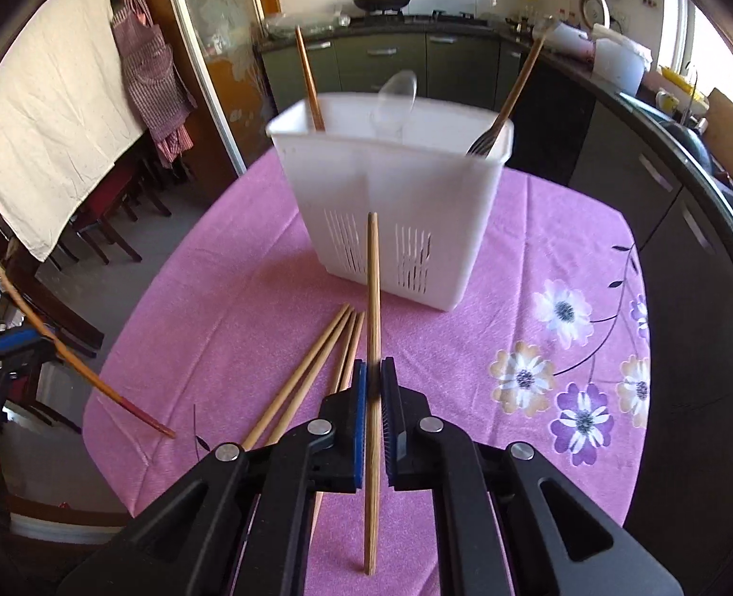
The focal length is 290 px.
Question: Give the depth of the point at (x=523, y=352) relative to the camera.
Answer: 8.8 in

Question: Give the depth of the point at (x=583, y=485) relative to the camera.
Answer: 6.0 in

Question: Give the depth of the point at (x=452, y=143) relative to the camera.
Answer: 6.5 in

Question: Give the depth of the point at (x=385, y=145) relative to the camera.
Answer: 5.2 in

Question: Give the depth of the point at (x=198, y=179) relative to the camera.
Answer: 49.9 in

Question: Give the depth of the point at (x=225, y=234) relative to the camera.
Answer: 13.4 in

